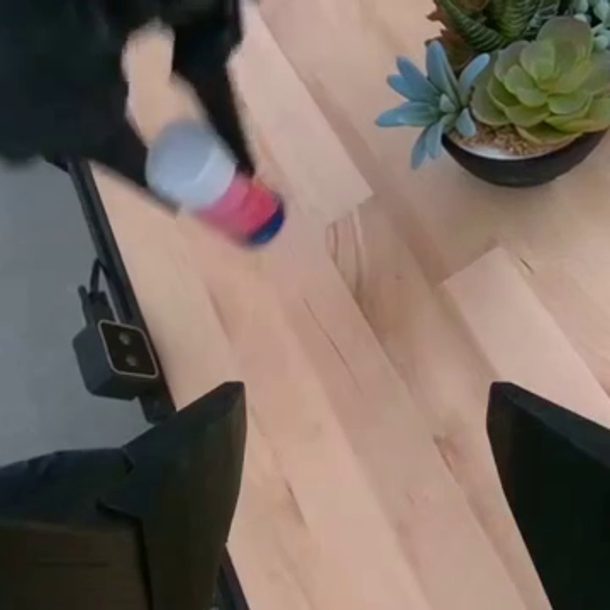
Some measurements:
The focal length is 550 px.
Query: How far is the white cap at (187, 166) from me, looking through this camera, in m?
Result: 0.238
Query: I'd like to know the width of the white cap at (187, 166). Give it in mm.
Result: 37
